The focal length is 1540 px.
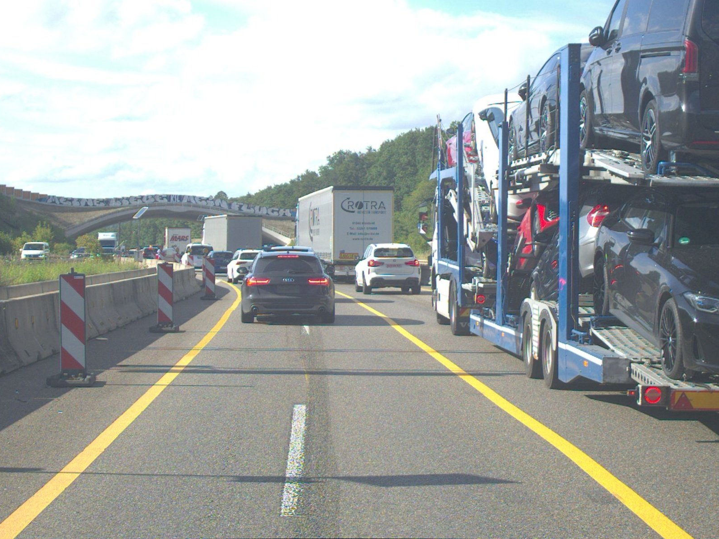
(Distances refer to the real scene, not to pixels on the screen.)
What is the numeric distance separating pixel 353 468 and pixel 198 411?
3870 millimetres

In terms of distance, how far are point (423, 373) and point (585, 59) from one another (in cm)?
506

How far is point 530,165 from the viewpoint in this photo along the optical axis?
19902mm

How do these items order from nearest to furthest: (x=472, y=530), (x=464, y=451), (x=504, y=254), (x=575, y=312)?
(x=472, y=530) < (x=464, y=451) < (x=575, y=312) < (x=504, y=254)

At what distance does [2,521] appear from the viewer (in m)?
8.47

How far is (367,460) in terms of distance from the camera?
35.8ft

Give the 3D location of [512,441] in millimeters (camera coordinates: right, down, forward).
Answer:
(1212, 1350, 12186)

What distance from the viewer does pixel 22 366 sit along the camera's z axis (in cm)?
1806

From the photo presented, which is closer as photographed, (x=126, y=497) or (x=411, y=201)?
(x=126, y=497)

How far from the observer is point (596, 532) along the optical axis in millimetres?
8225

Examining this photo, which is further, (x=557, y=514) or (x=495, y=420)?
(x=495, y=420)

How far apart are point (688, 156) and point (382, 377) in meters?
6.11

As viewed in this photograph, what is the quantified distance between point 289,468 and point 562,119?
9017 mm

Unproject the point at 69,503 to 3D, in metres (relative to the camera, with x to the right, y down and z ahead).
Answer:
(-1.71, 1.37, 9.04)

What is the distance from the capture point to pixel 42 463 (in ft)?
35.1

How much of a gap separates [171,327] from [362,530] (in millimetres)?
19089

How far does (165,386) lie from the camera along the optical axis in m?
16.4

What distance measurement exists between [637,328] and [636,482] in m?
5.01

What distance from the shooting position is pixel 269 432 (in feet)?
40.9

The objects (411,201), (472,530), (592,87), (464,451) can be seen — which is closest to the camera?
(472,530)

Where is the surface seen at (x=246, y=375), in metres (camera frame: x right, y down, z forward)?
(-1.33, 1.24, 18.04)

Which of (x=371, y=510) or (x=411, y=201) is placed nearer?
(x=371, y=510)

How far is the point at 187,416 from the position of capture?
1365cm
